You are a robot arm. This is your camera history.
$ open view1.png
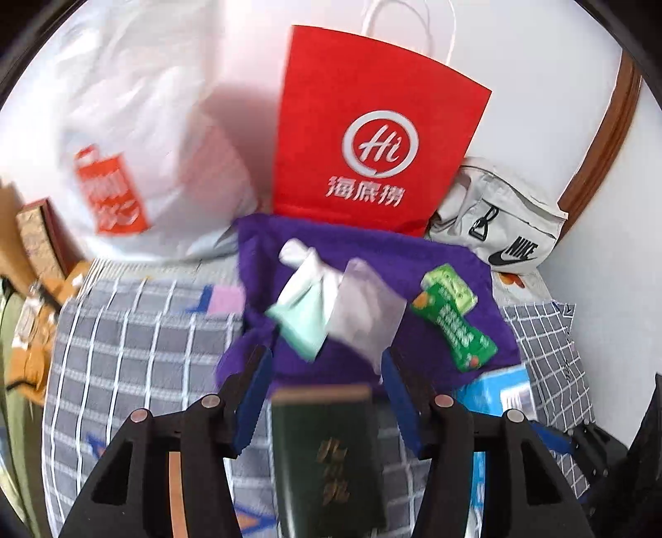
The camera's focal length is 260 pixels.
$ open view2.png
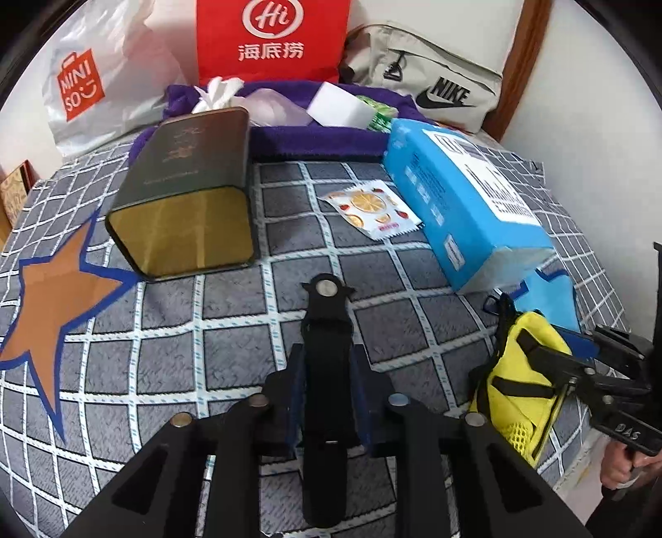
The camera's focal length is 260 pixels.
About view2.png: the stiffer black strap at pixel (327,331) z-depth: 0.131 m
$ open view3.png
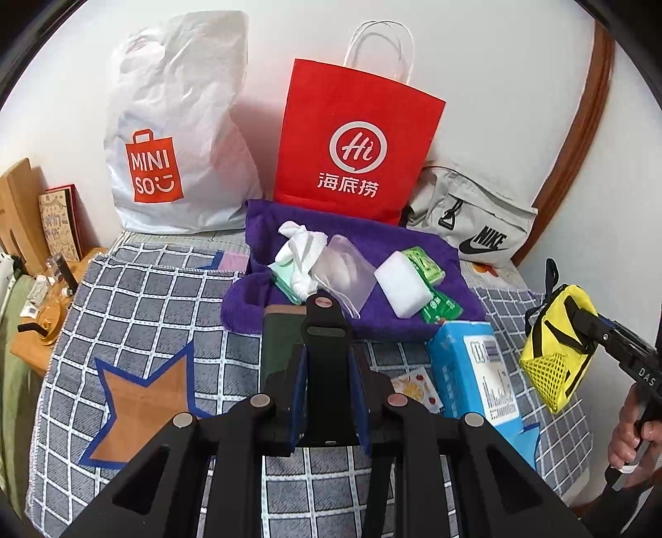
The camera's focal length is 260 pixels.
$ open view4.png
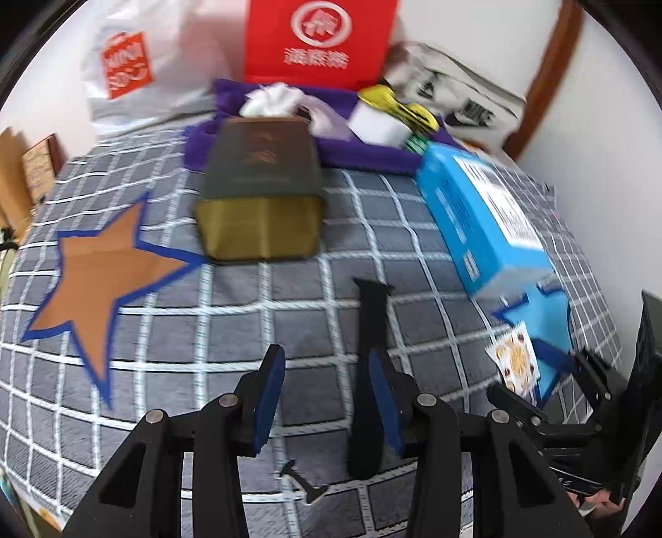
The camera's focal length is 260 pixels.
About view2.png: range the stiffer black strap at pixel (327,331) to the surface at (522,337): 0.132 m
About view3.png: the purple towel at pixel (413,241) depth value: 0.434 m
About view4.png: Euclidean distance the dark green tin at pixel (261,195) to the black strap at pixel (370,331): 0.109 m
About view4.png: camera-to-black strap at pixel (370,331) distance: 0.166 m
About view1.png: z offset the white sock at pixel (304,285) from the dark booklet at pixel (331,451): 0.108 m
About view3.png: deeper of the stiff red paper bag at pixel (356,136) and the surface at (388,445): the stiff red paper bag at pixel (356,136)
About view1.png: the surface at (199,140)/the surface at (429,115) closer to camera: the surface at (199,140)
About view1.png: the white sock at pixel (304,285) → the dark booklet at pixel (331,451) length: 0.161 m
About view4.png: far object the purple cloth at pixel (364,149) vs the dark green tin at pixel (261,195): the purple cloth
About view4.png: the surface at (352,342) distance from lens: 0.160 m
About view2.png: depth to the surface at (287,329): 0.134 m
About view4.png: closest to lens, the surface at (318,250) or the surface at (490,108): the surface at (318,250)
